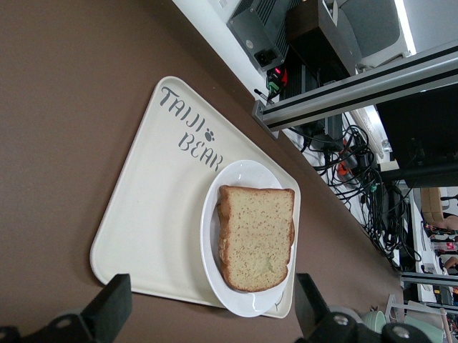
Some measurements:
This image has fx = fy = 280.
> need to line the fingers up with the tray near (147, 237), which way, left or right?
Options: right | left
left
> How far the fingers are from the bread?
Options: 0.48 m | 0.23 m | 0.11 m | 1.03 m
0.23 m
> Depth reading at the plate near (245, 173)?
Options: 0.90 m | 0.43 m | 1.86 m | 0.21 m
0.43 m
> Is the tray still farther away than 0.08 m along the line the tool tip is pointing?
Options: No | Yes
Yes
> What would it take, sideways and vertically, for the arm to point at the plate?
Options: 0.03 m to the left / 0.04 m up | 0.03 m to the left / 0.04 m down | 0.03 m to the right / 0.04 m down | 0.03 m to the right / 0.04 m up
0.03 m to the right / 0.04 m up
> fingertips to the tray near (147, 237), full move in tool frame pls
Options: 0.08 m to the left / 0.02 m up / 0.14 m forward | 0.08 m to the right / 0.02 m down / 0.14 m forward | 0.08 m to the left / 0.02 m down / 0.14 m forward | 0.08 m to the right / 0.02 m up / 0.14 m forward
0.08 m to the left / 0.02 m down / 0.14 m forward
